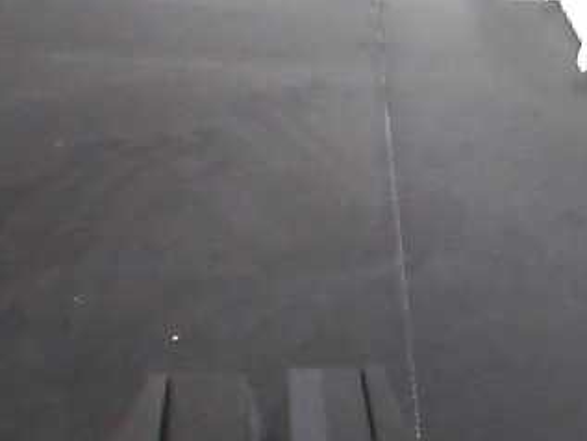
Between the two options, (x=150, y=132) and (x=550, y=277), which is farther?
(x=150, y=132)

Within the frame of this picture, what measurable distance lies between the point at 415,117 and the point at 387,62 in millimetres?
81

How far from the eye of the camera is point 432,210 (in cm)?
45.8

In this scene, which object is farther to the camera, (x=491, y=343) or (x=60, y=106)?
(x=60, y=106)

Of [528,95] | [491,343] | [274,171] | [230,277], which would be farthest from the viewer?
[528,95]

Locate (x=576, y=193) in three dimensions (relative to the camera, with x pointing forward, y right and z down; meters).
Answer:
(0.480, 0.146, -0.014)

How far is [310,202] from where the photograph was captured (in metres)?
0.458

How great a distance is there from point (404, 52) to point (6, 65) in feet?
0.865

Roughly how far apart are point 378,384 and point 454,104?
475 mm

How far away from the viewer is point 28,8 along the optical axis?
66.6 centimetres

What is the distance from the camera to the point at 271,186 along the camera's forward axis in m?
0.470

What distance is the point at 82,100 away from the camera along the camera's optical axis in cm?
54.3

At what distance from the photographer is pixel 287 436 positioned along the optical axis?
3.80 inches

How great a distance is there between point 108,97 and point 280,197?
151 mm

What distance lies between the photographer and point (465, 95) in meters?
0.576

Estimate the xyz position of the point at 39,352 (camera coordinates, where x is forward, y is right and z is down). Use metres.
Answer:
(0.355, -0.099, 0.052)

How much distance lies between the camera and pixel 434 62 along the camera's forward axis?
617 mm

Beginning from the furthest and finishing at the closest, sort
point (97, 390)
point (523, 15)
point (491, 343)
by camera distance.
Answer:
point (523, 15)
point (491, 343)
point (97, 390)

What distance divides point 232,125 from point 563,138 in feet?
0.622

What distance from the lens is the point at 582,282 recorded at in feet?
1.357

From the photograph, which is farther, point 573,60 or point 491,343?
point 573,60

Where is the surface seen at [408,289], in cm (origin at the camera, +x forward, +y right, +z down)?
(40.1, 5.0, 3.0)

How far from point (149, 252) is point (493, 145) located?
21.5 cm
